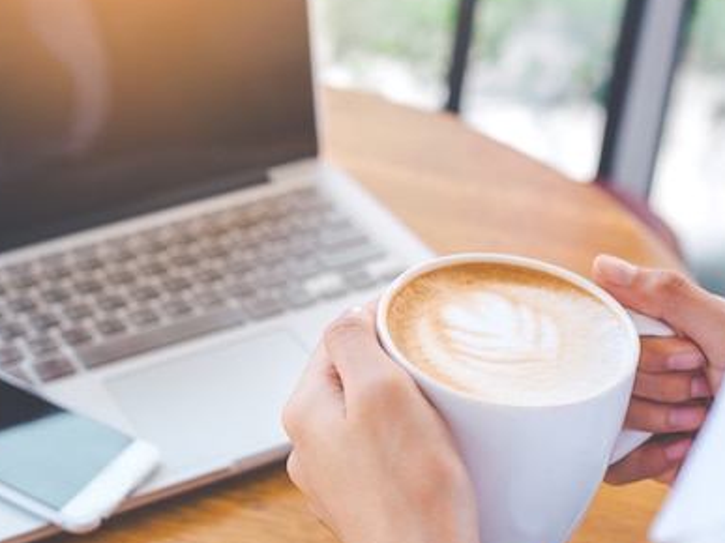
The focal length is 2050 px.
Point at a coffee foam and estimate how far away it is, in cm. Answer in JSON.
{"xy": [508, 334], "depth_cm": 80.8}
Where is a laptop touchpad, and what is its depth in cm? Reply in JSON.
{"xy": [214, 399], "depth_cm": 93.7}
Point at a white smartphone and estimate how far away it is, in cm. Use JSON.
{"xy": [8, 439], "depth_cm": 89.5}
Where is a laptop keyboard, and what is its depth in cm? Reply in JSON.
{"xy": [141, 289], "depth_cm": 100.8}
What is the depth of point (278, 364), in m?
0.961
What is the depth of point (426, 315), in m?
0.817
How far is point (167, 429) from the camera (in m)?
0.917
